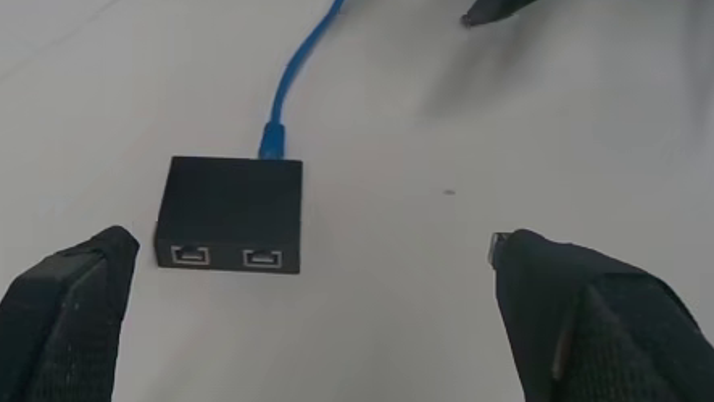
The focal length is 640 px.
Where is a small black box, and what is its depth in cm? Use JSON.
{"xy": [231, 210], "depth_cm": 24.2}
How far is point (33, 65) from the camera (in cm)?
32.6
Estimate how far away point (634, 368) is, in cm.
6.4
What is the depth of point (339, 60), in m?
0.313
